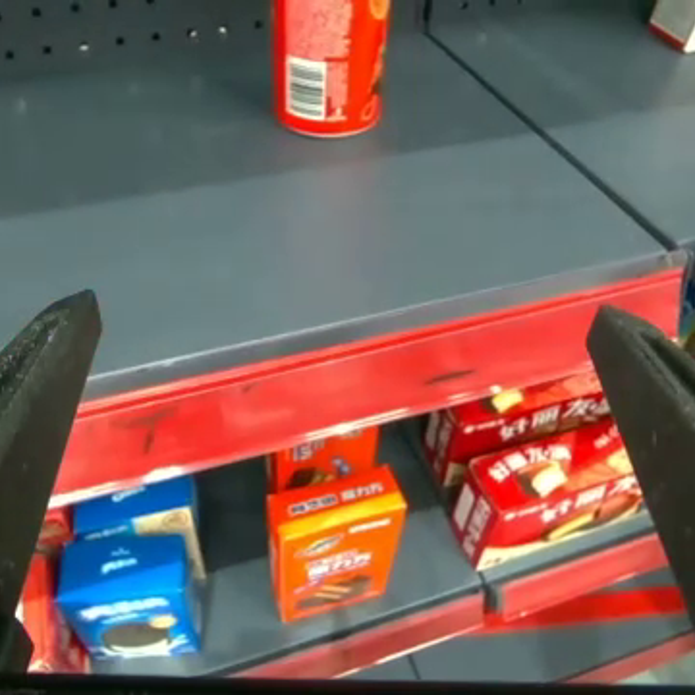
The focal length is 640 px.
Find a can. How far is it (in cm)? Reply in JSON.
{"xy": [342, 87], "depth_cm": 35.7}
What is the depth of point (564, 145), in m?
0.38
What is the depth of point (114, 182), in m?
0.35
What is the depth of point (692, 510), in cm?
9.4
